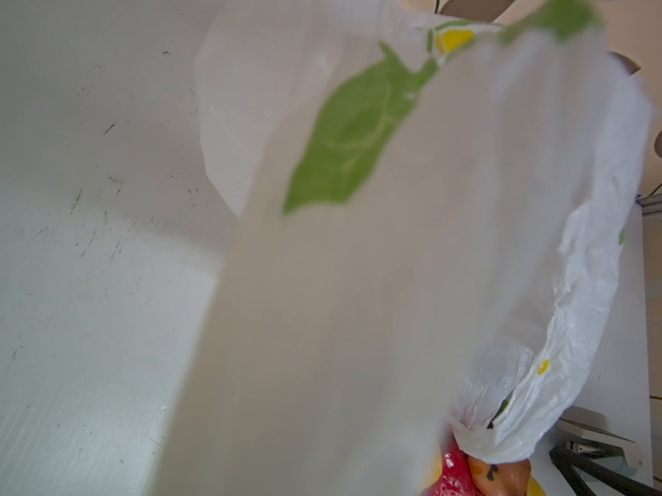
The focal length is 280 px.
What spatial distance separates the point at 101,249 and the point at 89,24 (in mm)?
196

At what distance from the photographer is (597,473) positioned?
25.6 centimetres

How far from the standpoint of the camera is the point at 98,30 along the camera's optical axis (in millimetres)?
242

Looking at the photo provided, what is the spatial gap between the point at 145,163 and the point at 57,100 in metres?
0.081

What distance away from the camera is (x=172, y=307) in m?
0.237

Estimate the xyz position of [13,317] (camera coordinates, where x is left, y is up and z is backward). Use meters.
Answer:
(0.237, -0.048, -0.190)

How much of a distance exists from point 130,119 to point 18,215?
0.114m

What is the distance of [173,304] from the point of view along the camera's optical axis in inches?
9.37

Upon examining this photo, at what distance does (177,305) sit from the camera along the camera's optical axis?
239mm

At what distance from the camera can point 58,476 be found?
19.0 centimetres

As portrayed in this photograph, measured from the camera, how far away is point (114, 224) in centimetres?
22.6

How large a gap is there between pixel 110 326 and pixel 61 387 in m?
0.050

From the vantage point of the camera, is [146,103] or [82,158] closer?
[82,158]

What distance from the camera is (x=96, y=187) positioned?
22.4 centimetres

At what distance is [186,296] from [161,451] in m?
0.119

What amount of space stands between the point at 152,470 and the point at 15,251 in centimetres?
19.3

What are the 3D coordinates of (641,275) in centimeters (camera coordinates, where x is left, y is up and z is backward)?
(-65.6, -5.4, -63.1)

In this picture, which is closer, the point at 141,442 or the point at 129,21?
the point at 141,442

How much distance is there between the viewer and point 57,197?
0.212m

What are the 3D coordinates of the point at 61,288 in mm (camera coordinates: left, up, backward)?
(213, -30, -205)

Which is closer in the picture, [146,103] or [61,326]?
[61,326]
